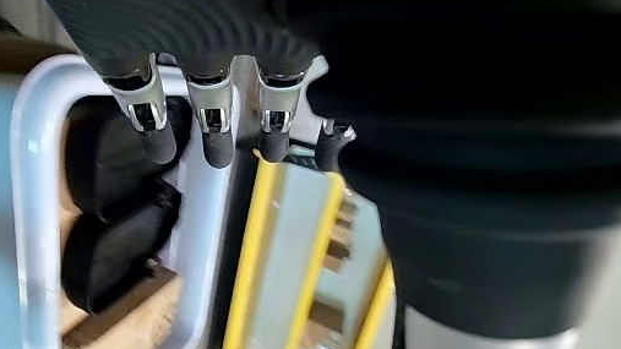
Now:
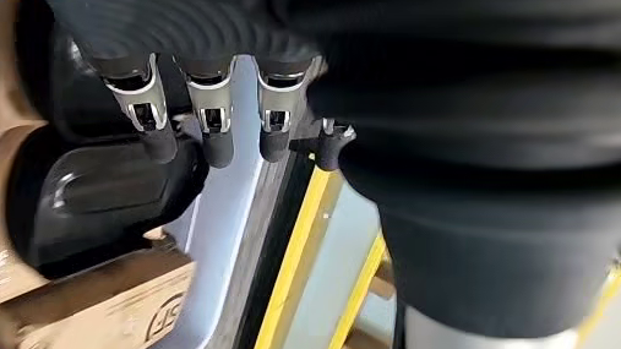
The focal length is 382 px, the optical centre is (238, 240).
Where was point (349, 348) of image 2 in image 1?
[312, 320]
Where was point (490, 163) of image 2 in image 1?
on the gripper
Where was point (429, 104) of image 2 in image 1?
on the gripper
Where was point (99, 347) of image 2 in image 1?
out of view
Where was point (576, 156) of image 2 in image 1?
on the gripper
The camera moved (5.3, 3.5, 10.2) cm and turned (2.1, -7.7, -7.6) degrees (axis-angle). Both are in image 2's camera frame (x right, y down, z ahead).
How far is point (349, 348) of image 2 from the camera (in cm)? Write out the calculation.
Match in image 1: (312, 320)
Lens distortion: small
Without the rotation = (312, 320) rotated by (-2.1, 7.7, 7.6) degrees = (355, 351)
Disparity in x = 355 - 349 = 6 px, too small to triangulate
Depth ~ 140.5 cm
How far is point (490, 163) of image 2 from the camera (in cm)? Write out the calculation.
Match in image 1: it moves with the camera, so can't triangulate
Depth ~ 5.2 cm
